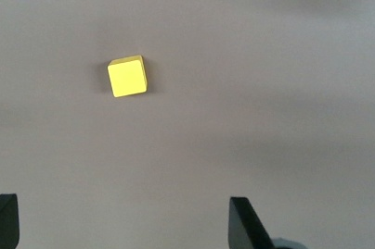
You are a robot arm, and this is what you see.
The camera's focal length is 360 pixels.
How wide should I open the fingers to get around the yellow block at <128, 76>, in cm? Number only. 5.4
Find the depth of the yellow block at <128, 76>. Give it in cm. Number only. 52.6
